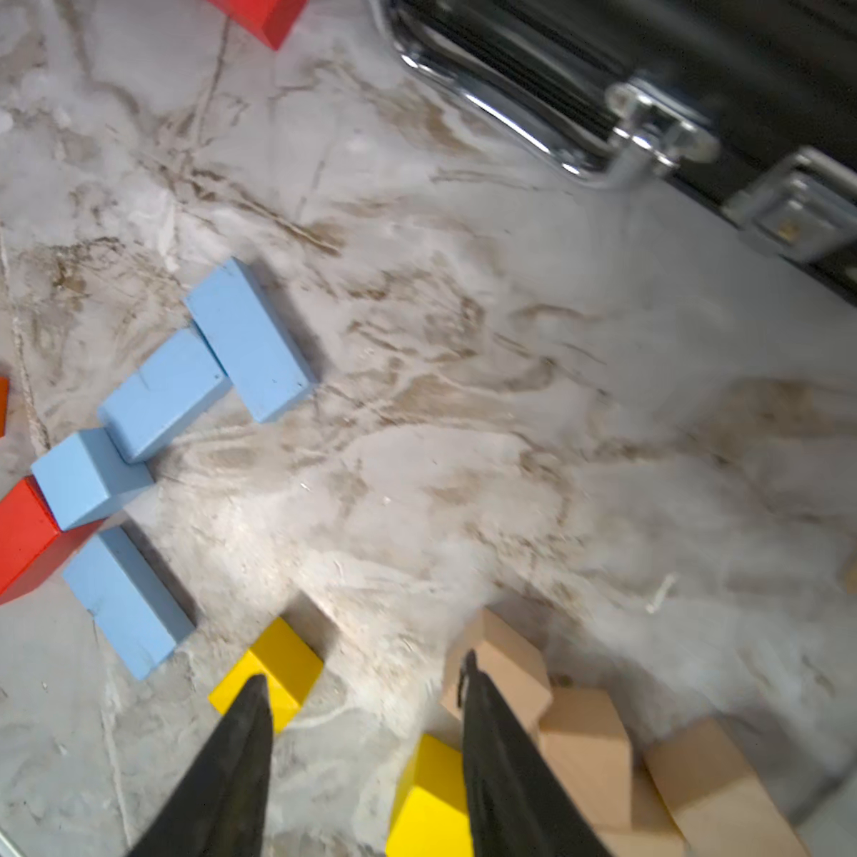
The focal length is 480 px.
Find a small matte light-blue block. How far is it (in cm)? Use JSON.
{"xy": [252, 343], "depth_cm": 19.8}
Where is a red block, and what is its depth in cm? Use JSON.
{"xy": [14, 548], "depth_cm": 21.0}
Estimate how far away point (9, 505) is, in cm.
21.0
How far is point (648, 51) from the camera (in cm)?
12.8
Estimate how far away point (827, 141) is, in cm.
11.8
